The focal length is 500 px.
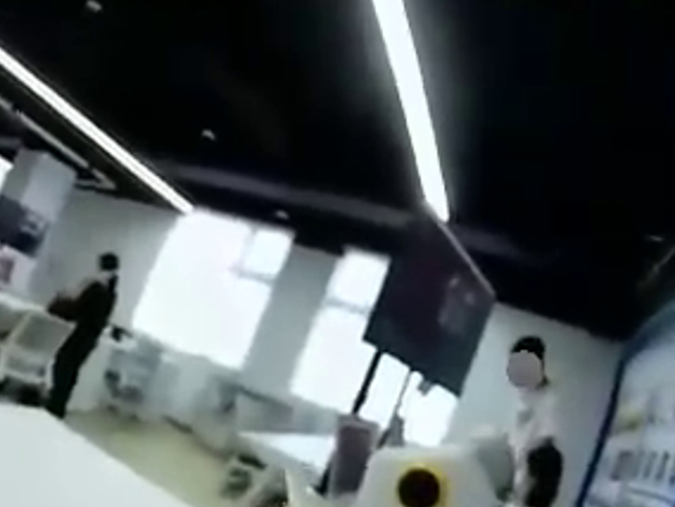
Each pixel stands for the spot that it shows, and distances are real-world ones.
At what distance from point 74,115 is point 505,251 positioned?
12.937 ft

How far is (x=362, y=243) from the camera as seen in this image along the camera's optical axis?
17.542 feet

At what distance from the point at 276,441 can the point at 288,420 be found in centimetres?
221.6

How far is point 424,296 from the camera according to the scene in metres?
1.187

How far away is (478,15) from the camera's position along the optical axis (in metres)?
2.089

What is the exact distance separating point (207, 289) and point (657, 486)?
472.8 centimetres

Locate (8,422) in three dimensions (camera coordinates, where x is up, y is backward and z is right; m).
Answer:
(-0.401, -0.989, -0.803)

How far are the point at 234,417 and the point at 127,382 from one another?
112.2 centimetres

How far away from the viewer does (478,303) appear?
1.454 m

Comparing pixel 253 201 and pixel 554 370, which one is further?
pixel 253 201

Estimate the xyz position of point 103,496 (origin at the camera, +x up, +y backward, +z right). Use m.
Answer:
(-0.492, -0.866, -0.478)

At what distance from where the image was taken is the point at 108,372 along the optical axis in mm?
4315

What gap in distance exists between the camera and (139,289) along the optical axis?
5.460 m

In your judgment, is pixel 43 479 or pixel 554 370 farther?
pixel 554 370

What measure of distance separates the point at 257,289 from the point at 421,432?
230.3 cm

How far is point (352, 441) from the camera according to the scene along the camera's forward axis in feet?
3.898

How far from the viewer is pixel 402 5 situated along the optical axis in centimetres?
173.5

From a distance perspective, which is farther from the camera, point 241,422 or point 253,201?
point 253,201

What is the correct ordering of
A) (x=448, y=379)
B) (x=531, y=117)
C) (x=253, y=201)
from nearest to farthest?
(x=448, y=379) < (x=531, y=117) < (x=253, y=201)

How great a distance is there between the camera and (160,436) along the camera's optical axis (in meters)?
4.326

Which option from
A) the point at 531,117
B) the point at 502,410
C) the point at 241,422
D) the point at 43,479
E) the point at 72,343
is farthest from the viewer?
the point at 241,422

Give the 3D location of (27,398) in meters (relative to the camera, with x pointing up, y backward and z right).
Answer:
(-1.020, -3.034, -2.239)

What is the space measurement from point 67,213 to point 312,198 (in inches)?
142.41
